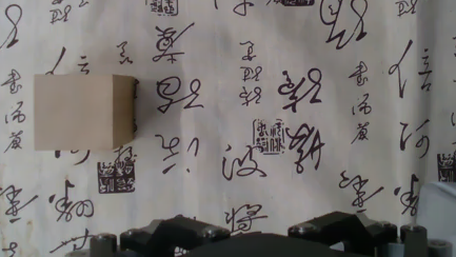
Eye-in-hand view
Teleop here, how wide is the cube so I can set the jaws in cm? 7.4 cm.
